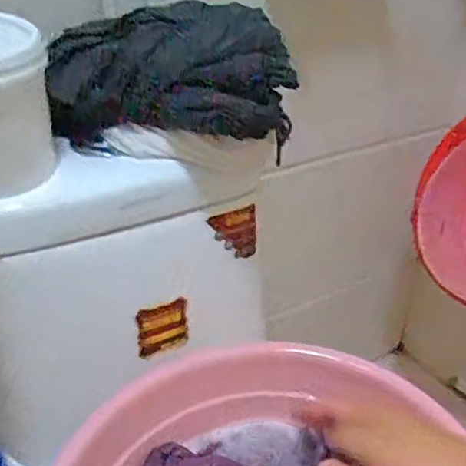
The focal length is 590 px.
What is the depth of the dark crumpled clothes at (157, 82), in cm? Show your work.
Opposite edges: (46, 66), (299, 85)
True size ≈ 24.8 cm
Size in the image = √((299 − 46)² + (85 − 66)²) = 254 px
Distance from the camera = focal length × true size ÷ size in the image = 590 × 24.8 ÷ 254 = 57.6 cm
